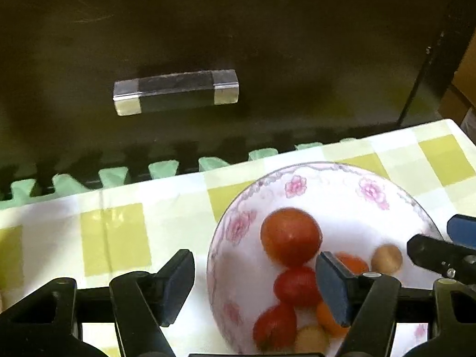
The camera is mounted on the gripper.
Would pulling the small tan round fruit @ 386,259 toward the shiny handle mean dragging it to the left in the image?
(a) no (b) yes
b
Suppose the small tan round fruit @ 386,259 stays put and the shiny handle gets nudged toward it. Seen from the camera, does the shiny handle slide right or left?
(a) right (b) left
a
